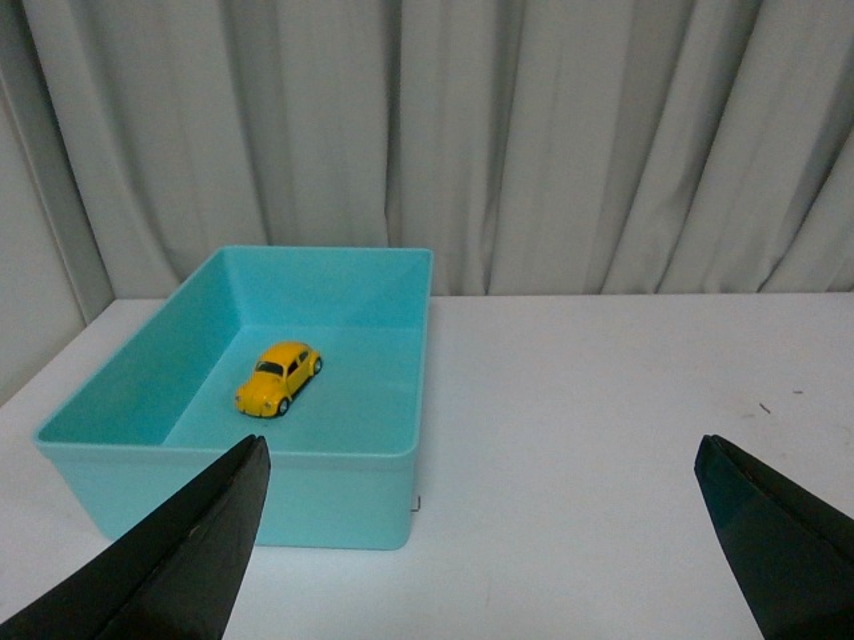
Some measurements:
Q1. Robot: what's my move to the box at pixel x=348, y=502 in my own frame, on all axes?
A1. Left by 5.7 centimetres; down by 19.1 centimetres; forward by 15.6 centimetres

